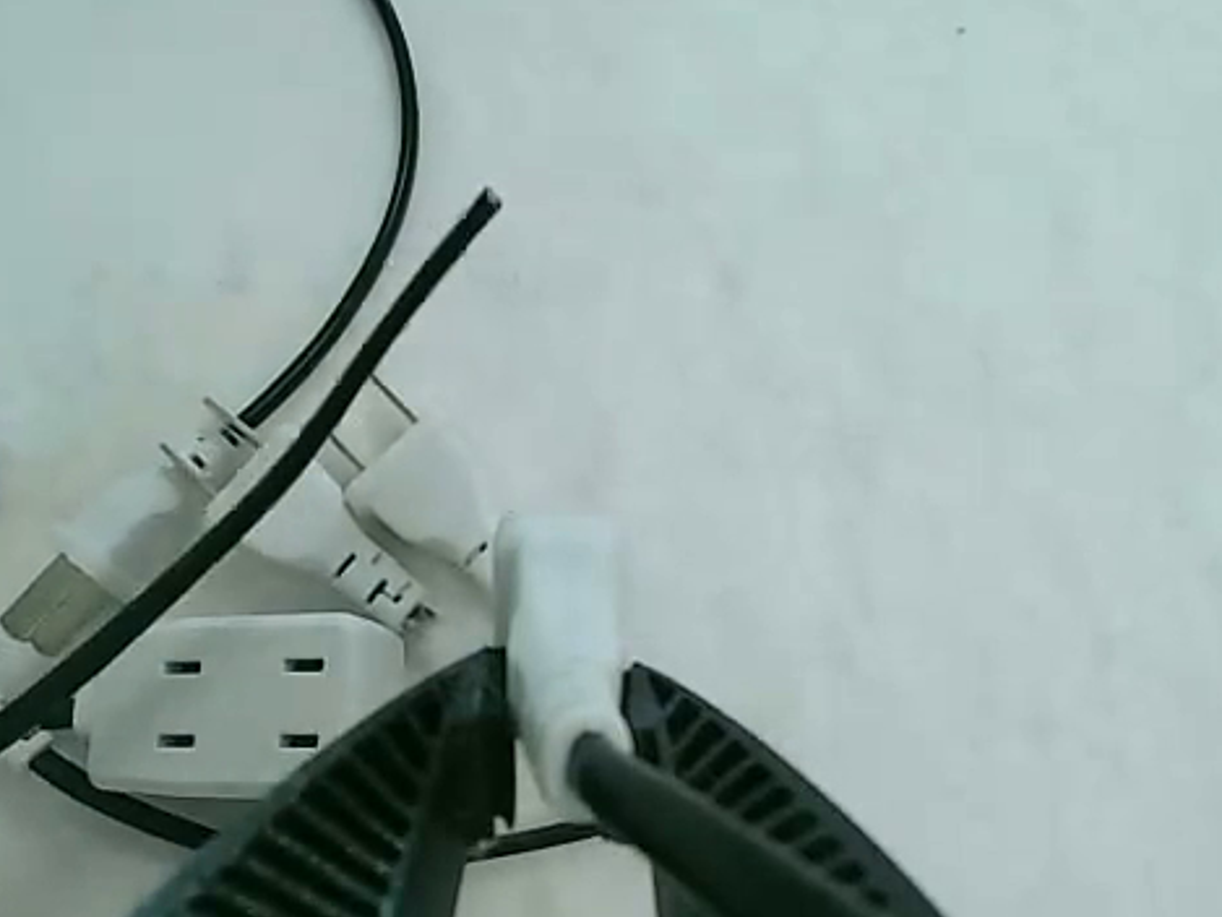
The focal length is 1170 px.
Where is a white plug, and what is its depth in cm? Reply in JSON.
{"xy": [556, 613], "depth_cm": 12.7}
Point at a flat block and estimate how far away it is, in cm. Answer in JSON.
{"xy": [241, 702], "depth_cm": 18.6}
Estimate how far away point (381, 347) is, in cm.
21.7
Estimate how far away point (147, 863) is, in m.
0.20
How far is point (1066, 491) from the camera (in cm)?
19.8
